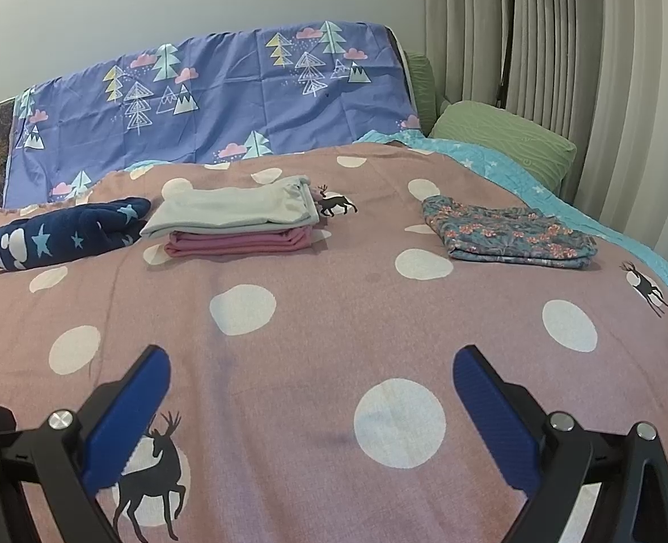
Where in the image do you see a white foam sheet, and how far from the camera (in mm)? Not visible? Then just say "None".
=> None
dist the surface at <243, 40> to the navy star-print garment at <65, 237>, in mm? Not visible? Then just say "None".
=> 937 mm
The green pillow at <503, 137> — depth, in mm? Not visible? Then just say "None".
=> 852 mm
Is the gap between the camera and the purple tree-print sheet at <208, 109> smaller than 500 mm? Not visible? Then just say "None".
=> no
At which pixel can you see the folded floral garment, and how far away, in mm? Not visible? Then just say "None".
=> <507, 234>, 434 mm
So how far is the surface at <595, 154> from the surface at <178, 411>, in mm?
=> 1126 mm
